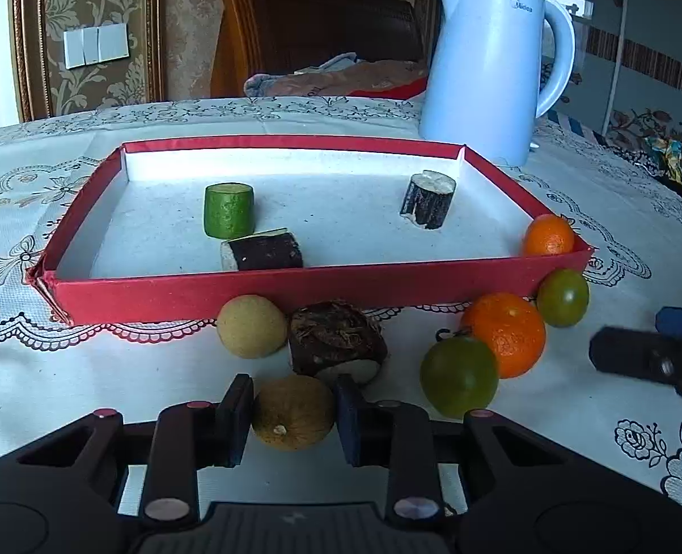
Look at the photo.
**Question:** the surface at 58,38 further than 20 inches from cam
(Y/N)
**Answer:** Y.

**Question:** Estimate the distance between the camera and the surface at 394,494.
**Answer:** Looks like 2.6 inches.

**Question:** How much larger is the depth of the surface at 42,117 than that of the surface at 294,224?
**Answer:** About 16.0 inches further away.

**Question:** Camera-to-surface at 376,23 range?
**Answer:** Roughly 74.2 inches from the viewpoint.

